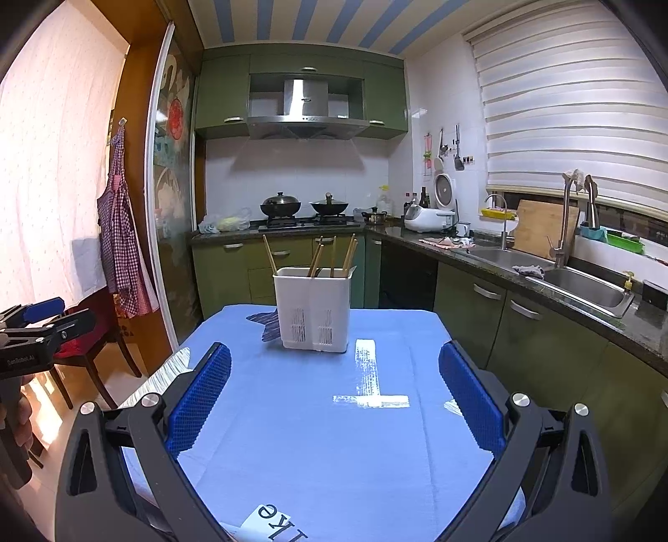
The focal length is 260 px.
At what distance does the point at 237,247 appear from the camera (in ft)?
5.675

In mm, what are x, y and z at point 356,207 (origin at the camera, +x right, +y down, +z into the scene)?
(239, -655, 2437)

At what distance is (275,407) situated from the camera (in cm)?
35.7

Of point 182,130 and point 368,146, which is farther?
point 368,146

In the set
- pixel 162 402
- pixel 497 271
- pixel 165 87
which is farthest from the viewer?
pixel 165 87

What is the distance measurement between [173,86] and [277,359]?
1714 millimetres

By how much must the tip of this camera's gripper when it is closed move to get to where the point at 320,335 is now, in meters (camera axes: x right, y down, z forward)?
(-0.024, 0.083, 0.371)

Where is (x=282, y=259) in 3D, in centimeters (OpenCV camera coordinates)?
(-35.2, -11.0, 183.3)

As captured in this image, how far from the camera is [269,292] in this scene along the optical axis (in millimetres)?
1890

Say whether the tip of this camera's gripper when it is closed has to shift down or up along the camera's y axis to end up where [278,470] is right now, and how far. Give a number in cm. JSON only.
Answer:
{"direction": "down", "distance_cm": 20.4}

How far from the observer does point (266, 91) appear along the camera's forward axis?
6.189ft

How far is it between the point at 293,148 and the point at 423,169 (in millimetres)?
1179

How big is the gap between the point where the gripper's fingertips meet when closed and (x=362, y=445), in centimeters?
24.9

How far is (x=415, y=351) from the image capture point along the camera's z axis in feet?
1.640

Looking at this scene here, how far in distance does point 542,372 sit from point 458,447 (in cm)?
54.3

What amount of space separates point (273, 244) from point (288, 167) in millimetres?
859

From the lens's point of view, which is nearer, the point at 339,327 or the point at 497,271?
the point at 339,327

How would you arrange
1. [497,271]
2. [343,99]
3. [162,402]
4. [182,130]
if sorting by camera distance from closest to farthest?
[162,402]
[497,271]
[182,130]
[343,99]

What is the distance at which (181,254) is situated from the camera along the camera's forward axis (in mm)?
1515

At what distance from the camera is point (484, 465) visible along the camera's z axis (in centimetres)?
21.7

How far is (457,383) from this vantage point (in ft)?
0.293

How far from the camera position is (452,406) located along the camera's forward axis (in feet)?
1.103

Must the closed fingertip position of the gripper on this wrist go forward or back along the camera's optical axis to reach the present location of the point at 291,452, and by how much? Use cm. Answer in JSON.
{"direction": "forward", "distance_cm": 14.6}

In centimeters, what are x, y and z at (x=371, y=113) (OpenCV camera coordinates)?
(33.1, -135.2, 182.8)

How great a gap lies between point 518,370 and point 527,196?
1053 mm

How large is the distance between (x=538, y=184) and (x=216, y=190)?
2444 mm

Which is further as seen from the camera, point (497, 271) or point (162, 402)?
point (497, 271)
